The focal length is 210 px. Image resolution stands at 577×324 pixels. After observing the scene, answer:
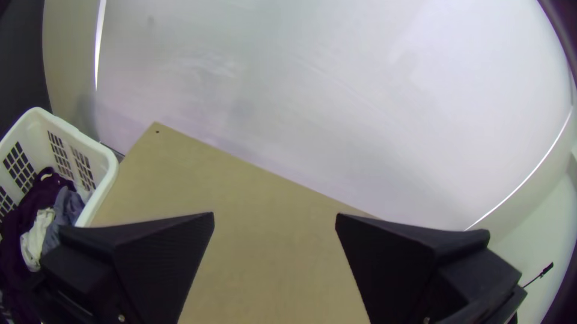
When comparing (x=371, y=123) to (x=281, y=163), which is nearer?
(x=371, y=123)

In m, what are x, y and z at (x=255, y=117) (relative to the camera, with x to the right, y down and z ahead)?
(-0.048, -0.123, 0.512)

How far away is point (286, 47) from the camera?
381 millimetres

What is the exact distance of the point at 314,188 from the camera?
0.664m

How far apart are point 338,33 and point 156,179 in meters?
0.449

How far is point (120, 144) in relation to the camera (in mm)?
657

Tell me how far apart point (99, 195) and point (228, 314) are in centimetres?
27.7

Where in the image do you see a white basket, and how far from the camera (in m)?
(99, 189), 0.252 m

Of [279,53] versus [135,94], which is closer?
[279,53]

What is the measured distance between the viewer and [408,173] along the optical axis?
0.566 metres

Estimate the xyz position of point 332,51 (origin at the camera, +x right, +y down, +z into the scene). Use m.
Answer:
(0.122, -0.239, 0.373)

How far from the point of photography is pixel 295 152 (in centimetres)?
57.2

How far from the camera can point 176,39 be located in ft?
1.256

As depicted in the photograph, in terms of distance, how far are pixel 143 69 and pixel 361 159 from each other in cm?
66.2

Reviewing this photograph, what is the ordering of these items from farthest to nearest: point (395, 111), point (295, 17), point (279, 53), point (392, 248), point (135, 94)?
point (135, 94), point (395, 111), point (279, 53), point (295, 17), point (392, 248)

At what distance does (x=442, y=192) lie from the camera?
1.962ft

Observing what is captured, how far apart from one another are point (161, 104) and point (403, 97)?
641mm

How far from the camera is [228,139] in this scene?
57.1 cm
